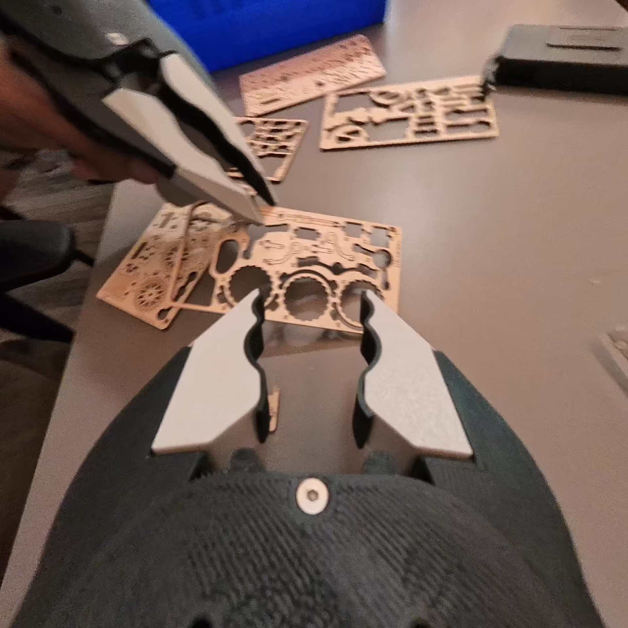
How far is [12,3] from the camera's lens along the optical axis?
112 mm

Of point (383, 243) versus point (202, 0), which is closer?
point (383, 243)

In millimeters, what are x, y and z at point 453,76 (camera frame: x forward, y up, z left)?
(286, 258, -151)

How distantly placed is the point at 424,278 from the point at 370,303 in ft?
0.360

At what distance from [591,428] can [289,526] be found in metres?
0.203

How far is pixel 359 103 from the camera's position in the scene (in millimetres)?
294

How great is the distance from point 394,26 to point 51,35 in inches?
15.51

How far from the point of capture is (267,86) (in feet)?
1.081

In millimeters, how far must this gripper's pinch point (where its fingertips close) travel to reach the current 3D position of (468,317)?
120

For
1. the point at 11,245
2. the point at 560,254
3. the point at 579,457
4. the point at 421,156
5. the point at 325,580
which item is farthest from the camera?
the point at 11,245

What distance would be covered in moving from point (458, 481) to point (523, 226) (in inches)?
9.09

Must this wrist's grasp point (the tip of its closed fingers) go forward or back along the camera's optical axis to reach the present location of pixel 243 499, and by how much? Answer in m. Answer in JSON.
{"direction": "back", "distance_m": 0.103}

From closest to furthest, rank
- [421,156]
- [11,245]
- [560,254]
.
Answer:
[560,254] < [421,156] < [11,245]

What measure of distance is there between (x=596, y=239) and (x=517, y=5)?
332mm

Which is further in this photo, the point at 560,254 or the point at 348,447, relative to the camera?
the point at 560,254

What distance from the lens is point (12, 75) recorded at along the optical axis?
14.0 cm

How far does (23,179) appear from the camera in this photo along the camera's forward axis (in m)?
1.686

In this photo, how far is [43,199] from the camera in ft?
5.129

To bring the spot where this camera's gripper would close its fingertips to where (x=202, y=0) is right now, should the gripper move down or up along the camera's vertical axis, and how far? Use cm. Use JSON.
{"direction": "up", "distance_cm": 34.0}

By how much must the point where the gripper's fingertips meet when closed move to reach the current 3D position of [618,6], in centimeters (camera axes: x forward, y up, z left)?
(13.0, 31.5, -32.7)

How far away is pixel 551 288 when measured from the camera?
0.189 metres

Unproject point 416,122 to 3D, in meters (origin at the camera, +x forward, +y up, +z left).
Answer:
(0.266, 0.193, -0.103)

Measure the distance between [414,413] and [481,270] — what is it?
17.8 centimetres

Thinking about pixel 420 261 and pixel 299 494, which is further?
pixel 420 261

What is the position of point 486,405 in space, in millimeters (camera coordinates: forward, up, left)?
(72, -25, -47)

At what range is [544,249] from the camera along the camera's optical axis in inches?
7.87

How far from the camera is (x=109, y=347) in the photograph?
0.231 meters
